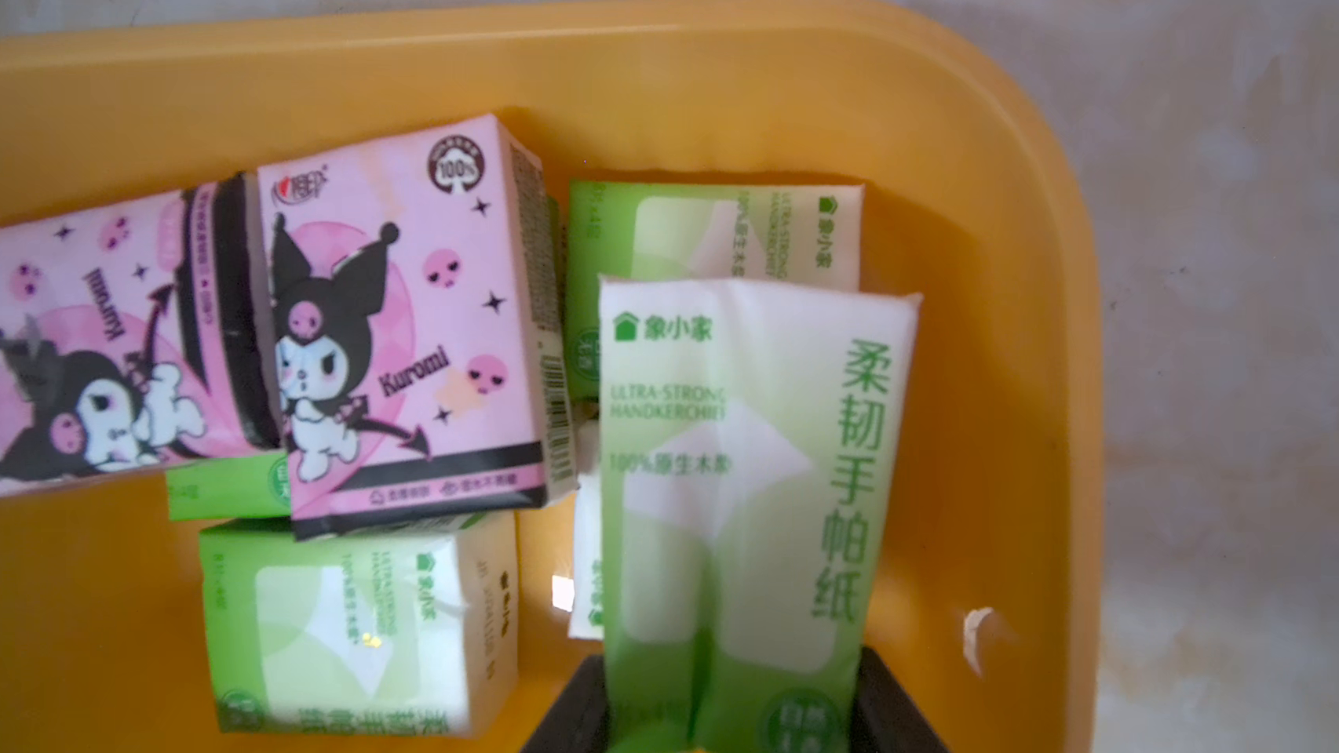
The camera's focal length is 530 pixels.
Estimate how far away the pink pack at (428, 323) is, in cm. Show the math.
True span ≈ 5.8 cm
Edges: (278, 340), (557, 309)
Span in pixels = sqrt((557 - 278)^2 + (340 - 309)^2) = 281 px
Distance = focal length * true span / span in pixels = 530 * 5.8 / 281 = 10.9 cm
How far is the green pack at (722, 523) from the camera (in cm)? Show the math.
True span ≈ 4.5 cm
Edges: (603, 508), (880, 544)
Span in pixels = sqrt((880 - 603)^2 + (544 - 508)^2) = 279 px
Distance = focal length * true span / span in pixels = 530 * 4.5 / 279 = 8.5 cm
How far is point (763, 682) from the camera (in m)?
0.084
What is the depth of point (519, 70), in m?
0.104
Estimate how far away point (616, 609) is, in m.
0.086
